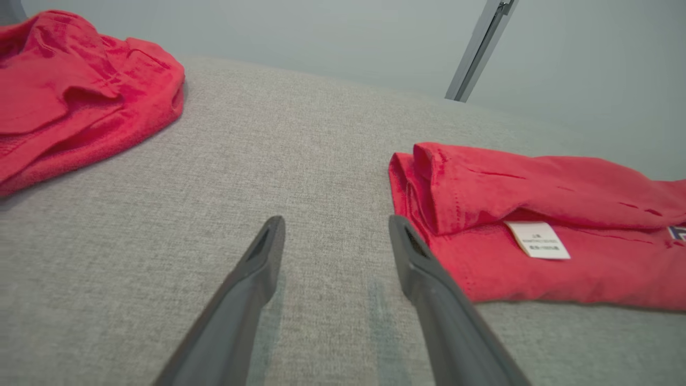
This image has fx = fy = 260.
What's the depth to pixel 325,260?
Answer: ~13.4 cm
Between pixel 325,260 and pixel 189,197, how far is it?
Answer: ~8.5 cm
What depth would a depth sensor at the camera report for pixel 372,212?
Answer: ~16.3 cm
